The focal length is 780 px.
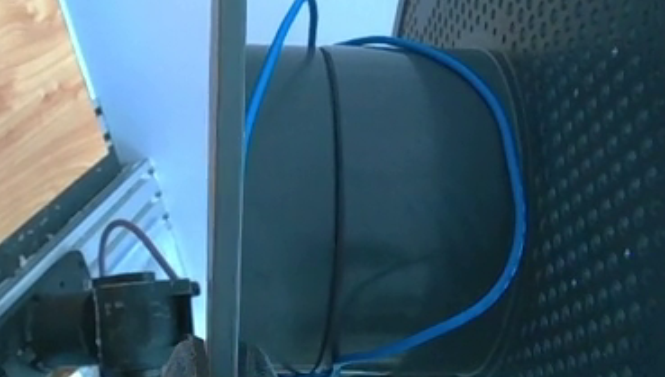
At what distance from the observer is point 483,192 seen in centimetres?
17.1

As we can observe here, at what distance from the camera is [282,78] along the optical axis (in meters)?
0.176

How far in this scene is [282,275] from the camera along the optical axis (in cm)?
16.6

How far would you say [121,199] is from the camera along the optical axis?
0.829 meters

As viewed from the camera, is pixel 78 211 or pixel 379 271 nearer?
pixel 379 271

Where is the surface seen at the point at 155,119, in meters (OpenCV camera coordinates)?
(-0.205, -0.078, 0.888)

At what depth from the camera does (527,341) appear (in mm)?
167

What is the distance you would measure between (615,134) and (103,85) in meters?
0.780

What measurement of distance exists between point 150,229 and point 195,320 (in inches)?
9.72

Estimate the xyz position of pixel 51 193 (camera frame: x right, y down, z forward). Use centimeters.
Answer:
(-26.4, 0.4, 70.5)

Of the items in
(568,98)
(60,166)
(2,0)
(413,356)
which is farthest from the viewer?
(60,166)

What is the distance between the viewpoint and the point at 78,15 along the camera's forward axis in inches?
32.32

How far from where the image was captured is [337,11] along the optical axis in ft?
2.671

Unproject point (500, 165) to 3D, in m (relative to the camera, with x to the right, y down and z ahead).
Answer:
(0.035, -0.005, 0.173)

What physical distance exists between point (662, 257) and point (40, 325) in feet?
1.883

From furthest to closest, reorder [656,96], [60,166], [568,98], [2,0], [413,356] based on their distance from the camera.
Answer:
[60,166] > [2,0] > [413,356] > [568,98] > [656,96]

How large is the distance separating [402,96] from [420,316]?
49 millimetres

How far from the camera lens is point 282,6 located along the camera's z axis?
2.688ft

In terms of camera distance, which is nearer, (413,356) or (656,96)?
(656,96)

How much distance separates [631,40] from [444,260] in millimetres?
57

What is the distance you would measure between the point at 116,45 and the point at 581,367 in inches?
30.91

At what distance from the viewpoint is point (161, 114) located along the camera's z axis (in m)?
0.884

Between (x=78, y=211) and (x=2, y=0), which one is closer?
(x=2, y=0)
